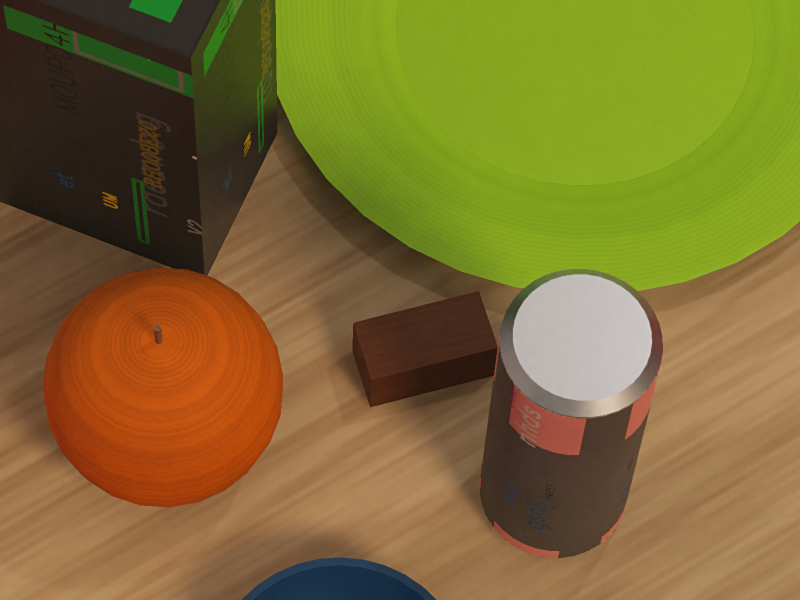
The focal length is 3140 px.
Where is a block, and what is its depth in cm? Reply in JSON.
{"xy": [424, 349], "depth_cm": 112.9}
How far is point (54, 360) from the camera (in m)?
1.086
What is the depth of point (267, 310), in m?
1.161
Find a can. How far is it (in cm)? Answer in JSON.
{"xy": [568, 411], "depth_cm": 100.3}
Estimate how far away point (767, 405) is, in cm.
115.0
